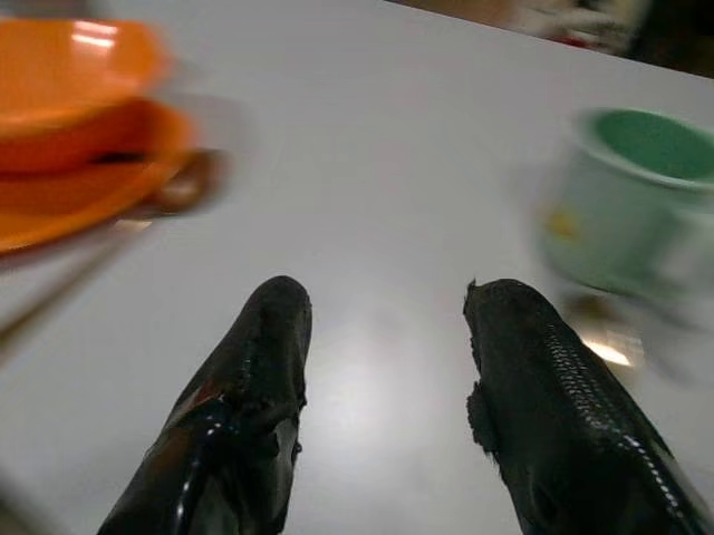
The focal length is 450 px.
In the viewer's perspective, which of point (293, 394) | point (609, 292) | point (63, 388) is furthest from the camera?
point (609, 292)

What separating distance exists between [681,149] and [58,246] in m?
0.357

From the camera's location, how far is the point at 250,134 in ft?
1.184

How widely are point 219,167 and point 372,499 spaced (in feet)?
0.795

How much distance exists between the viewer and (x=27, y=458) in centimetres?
17.9

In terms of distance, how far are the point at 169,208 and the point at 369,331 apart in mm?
153

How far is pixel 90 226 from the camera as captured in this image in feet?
0.895

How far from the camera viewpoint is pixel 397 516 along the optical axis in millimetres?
170

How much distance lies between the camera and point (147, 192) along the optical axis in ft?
0.933

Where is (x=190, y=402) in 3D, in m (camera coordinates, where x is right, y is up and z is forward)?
(-0.023, -0.019, 0.062)

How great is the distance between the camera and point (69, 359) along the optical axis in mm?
211

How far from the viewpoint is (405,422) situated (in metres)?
0.198

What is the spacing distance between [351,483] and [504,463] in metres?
0.120

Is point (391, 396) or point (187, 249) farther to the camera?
point (187, 249)

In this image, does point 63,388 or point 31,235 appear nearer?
point 63,388

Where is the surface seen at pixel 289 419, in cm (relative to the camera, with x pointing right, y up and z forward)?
(-1.0, -2.4, 7.0)

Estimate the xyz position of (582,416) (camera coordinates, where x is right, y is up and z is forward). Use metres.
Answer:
(0.029, -0.020, 0.058)

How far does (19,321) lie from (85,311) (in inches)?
1.17

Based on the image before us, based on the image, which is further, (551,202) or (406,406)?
(551,202)

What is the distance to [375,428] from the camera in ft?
0.644

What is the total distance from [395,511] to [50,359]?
170 mm

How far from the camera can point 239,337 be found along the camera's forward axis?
0.072 m

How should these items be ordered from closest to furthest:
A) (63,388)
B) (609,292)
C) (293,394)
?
(293,394) < (63,388) < (609,292)
